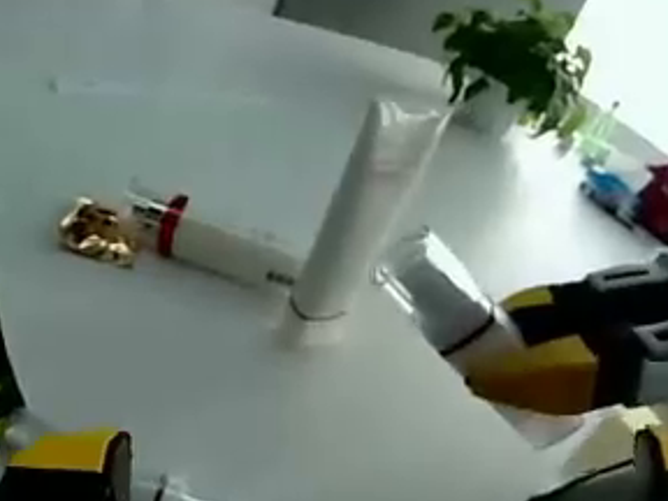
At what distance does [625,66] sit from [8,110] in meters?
2.563

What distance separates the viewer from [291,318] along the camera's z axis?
12.98 inches

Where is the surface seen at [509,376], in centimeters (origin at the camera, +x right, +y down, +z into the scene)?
(6.5, 4.9, 17.3)

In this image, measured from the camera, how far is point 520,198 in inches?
31.53

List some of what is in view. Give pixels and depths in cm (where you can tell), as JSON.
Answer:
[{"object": "red band", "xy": [172, 228]}, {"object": "tall white tube", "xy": [339, 214], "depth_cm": 28.2}, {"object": "potted plant", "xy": [511, 63], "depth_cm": 93.4}, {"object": "gold wrapper", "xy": [96, 230], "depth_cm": 34.4}]

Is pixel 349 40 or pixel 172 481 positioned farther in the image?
pixel 349 40

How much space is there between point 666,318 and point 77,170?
450mm

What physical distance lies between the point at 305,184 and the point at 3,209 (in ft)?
1.042

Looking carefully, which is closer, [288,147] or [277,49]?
[288,147]

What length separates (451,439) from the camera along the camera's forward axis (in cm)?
32.3

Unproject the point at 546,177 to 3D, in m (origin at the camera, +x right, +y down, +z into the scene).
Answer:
(0.466, -0.158, 1.004)

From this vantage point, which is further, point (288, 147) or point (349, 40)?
point (349, 40)

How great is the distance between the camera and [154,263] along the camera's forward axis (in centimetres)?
35.1

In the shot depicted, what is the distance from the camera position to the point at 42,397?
23.0 cm

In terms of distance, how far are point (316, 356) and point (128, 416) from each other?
14.1 cm

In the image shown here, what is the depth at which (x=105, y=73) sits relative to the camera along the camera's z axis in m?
0.566

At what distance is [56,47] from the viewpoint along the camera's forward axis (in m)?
0.573

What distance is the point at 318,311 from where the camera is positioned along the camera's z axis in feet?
1.054
